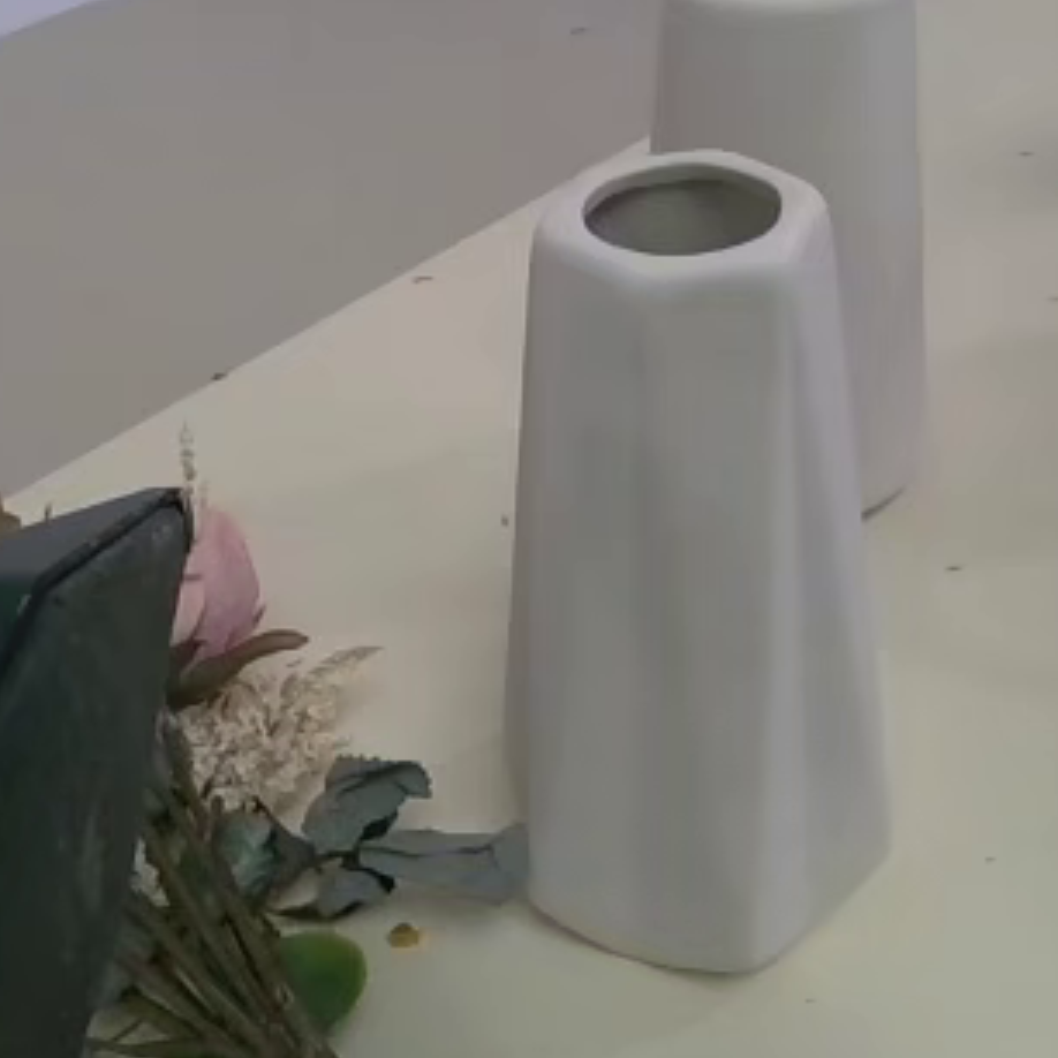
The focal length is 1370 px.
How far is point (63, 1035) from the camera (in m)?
0.076
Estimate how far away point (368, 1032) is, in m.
0.250
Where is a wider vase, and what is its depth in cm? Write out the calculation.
Location: (696, 748)
Edges: (644, 165), (717, 971)
Apparent size = √((717 - 644)² + (971 - 165)²) = 809 px
Real size ≈ 14.9 cm
Depth = focal length × real size / apparent size = 1370 × 14.9 / 809 = 25.2 cm
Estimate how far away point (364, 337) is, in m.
0.458
